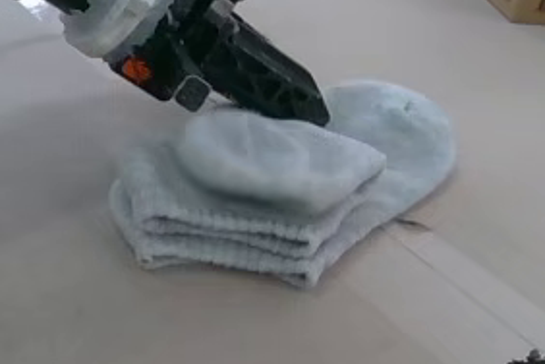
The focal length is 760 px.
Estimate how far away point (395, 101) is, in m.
0.362
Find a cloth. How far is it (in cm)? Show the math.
Pixel: (252, 194)
Endpoints: (271, 121), (305, 286)
Size in pixels = √((305 - 271)² + (286 - 121)²) = 168 px
Real size ≈ 6.6 cm
Depth = focal length × real size / size in pixels = 760 × 6.6 / 168 = 29.9 cm
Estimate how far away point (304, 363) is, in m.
0.255
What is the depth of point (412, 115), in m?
0.358
